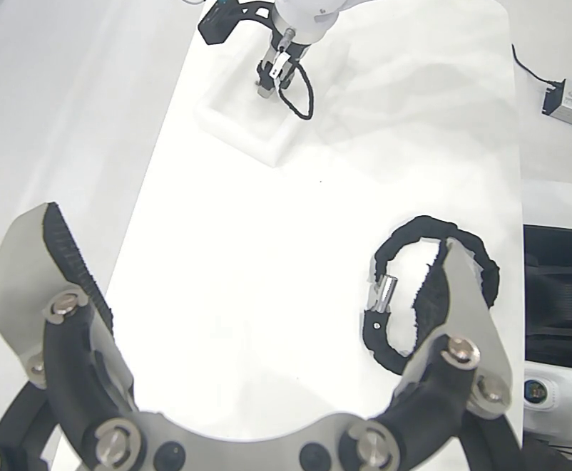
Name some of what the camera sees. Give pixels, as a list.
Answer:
- black cord (299, 100)

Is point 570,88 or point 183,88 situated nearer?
point 183,88

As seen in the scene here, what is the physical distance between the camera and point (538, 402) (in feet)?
2.29

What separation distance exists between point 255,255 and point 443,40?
1.761 feet

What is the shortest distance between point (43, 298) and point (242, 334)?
1.363 feet

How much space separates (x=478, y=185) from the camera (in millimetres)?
556

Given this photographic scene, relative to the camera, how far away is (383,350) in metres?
0.46

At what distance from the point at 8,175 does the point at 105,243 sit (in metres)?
0.55

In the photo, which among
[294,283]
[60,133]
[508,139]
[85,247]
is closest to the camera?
[294,283]

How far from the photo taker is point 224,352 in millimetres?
472

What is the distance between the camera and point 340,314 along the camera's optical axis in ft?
1.62

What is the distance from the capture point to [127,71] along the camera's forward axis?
1.36m

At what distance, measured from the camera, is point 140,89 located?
1.33m

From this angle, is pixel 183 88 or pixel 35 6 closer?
pixel 183 88

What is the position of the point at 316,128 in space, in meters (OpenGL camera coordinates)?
(0.051, 0.181, -0.578)

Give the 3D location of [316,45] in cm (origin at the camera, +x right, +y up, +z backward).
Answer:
(5.8, 35.6, -63.0)

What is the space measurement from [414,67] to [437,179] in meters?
0.22

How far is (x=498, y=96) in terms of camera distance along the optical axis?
1.987 ft
